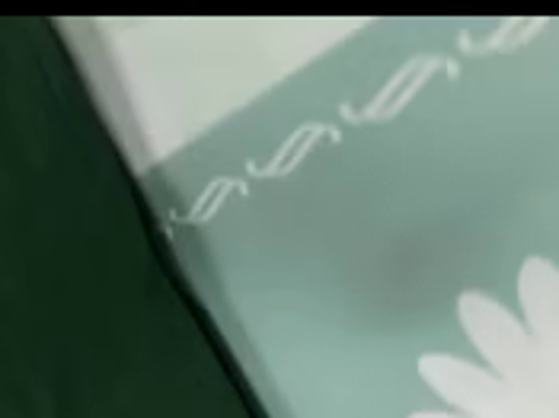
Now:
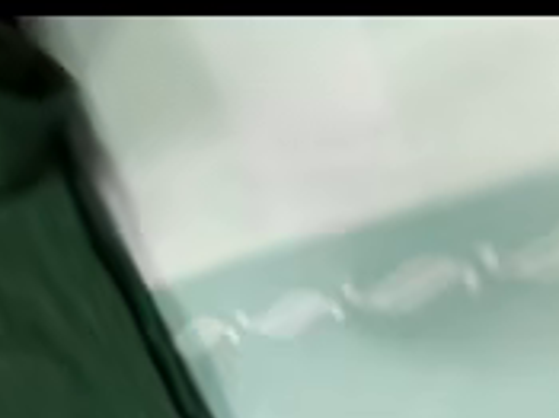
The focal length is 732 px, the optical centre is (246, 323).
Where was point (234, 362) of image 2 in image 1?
[239, 216]
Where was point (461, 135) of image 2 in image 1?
out of view
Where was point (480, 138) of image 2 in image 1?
out of view
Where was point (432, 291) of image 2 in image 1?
[416, 79]
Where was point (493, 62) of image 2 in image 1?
out of view
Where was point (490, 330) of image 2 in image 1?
[473, 104]
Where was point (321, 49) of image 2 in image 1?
out of view
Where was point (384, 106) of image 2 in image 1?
out of view
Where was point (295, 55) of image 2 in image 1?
out of view
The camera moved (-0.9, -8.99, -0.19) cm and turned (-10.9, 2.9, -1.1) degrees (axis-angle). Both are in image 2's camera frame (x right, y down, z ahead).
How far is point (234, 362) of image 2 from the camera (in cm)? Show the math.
Match in image 1: (239, 216)
Lens distortion: small
With the camera's turn undone = (239, 216) rotated by (10.9, -2.9, 1.1) degrees = (204, 67)
Shift in y = 67 − 362 = -295 px
Pixels from centre = 67 − 323 = -256 px
Depth = (focal length × move down − pixels from centre × move ahead) / shift = (732 × (-8.99) − (-256) × (-0.19)) / (-295) = (-6580.68 − 48.64) / (-295) = -6629.32 / (-295) = 22.5 cm
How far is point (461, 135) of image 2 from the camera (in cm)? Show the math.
Match in image 1: out of view, so can't triangulate
Estimated depth ≈ 15.9 cm
